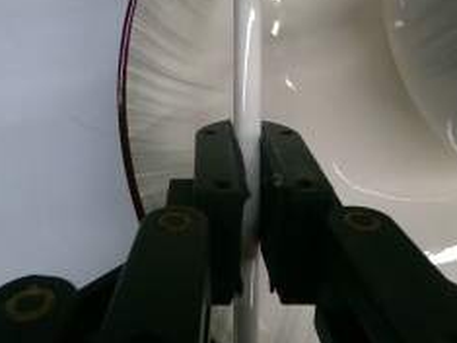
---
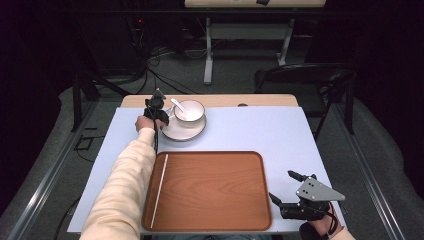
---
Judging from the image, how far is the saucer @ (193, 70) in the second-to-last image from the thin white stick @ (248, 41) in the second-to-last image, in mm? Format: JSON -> {"estimate_mm": 24}
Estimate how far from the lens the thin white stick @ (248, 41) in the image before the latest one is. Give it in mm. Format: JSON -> {"estimate_mm": 96}
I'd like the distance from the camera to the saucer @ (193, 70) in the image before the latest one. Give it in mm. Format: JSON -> {"estimate_mm": 115}
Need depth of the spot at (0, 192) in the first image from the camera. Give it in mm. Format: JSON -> {"estimate_mm": 119}
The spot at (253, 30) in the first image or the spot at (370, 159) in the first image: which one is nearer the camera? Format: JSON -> {"estimate": "spot at (253, 30) in the first image"}
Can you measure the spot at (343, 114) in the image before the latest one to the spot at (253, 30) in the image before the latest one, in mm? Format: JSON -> {"estimate_mm": 45}
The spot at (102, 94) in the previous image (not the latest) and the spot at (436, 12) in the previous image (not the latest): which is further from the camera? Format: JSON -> {"estimate": "spot at (102, 94) in the previous image (not the latest)"}
